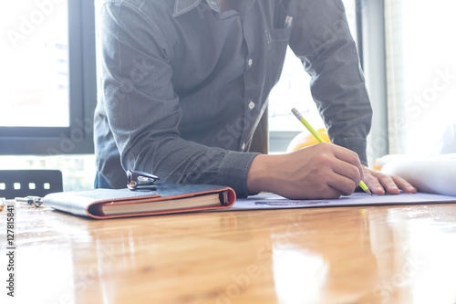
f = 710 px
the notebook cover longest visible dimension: 20 cm
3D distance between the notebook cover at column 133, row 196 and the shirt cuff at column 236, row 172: 18 cm
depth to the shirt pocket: 118 cm
